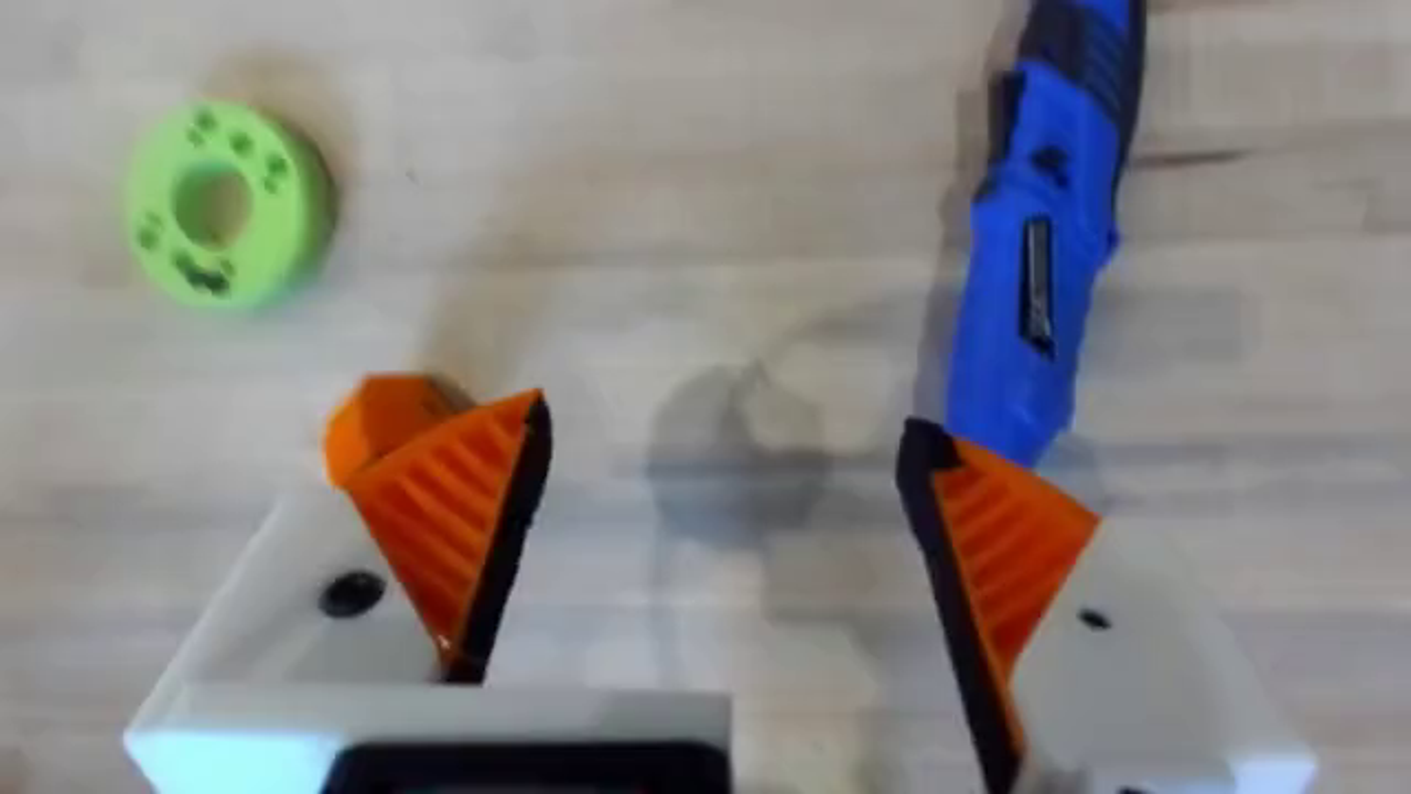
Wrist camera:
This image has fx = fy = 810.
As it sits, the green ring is 2.0 centimetres tall.
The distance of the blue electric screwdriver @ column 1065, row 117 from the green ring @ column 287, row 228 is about 31.8 centimetres.
